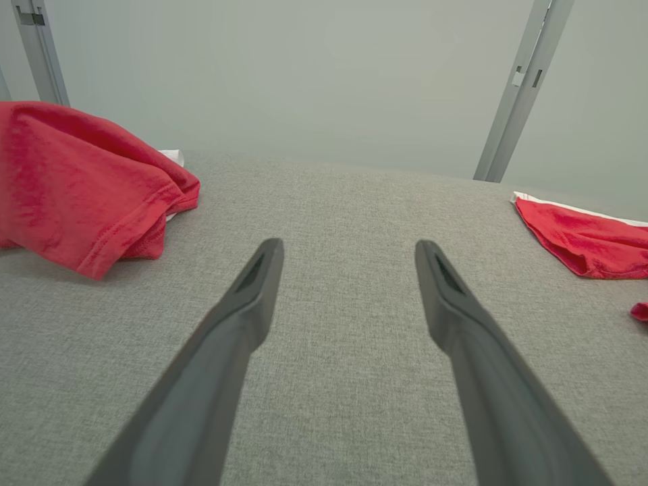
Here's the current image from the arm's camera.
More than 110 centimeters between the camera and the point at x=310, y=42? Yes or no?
no
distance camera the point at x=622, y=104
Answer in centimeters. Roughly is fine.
65 centimeters
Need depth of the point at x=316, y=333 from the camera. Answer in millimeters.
221 millimeters
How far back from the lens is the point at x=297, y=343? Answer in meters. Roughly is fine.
0.21 meters
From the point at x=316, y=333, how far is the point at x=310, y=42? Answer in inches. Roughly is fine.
25 inches
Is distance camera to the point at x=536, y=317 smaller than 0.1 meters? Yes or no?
no
